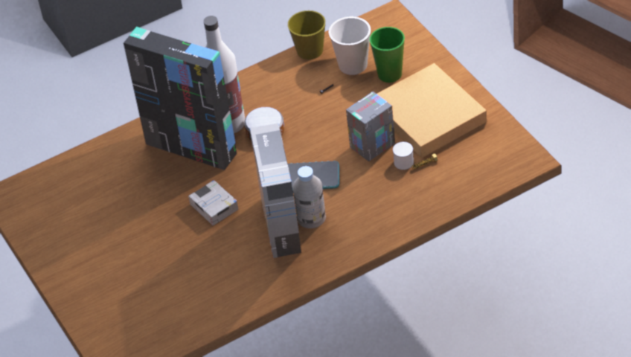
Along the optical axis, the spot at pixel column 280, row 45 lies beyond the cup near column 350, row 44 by 1.2 metres.
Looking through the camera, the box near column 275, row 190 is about 3.6 metres away.
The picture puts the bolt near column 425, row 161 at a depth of 3.9 metres.
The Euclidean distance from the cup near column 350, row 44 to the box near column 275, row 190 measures 0.5 metres.
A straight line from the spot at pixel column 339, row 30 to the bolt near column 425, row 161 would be 0.4 metres long.
